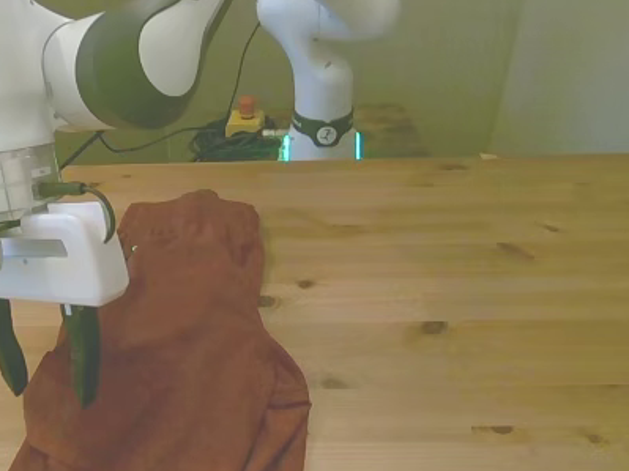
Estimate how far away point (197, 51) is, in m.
0.505
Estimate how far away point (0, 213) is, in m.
0.490
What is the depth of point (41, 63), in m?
0.512
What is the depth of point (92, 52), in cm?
46.4
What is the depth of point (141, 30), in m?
0.459
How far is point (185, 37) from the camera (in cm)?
48.8
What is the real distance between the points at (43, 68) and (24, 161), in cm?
8.7
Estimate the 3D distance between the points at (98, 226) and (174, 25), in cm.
16.6
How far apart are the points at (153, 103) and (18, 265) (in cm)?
17.5
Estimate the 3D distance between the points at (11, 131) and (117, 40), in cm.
10.8
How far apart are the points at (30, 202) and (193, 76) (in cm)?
16.3
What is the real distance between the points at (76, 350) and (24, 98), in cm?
20.6
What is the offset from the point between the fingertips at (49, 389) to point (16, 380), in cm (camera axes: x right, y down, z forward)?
-3.6, -0.3, 1.8
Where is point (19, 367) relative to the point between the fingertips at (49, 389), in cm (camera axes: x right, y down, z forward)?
-3.4, -1.4, 2.2
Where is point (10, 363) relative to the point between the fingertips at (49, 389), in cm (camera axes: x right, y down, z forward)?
-4.0, -2.1, 1.2
